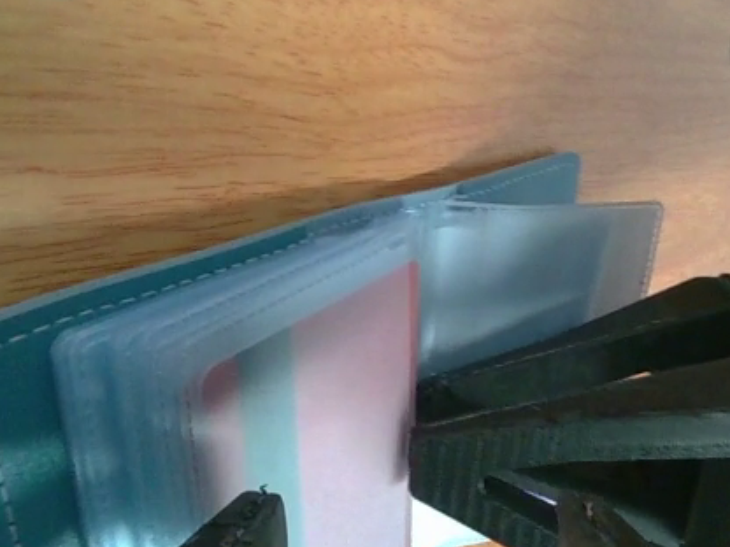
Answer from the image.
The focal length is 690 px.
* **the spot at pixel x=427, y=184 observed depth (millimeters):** 147
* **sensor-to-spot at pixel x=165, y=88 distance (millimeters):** 98
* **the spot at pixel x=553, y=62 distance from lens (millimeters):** 172
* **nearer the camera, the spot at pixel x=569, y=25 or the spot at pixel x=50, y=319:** spot at pixel x=50, y=319
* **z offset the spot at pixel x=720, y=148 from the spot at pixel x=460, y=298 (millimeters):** 144
